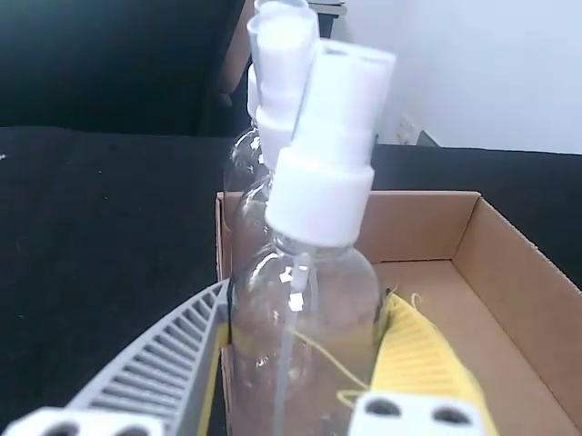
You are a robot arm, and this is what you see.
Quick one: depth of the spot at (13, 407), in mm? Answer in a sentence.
It's 174 mm away.

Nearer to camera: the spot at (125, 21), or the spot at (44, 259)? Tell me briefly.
The spot at (44, 259), by the look of it.

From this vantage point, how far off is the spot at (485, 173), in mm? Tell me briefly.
Estimated at 422 mm.

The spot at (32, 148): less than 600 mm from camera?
yes

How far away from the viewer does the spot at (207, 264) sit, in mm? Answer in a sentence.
I'd estimate 260 mm.

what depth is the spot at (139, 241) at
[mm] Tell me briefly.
269 mm, roughly.

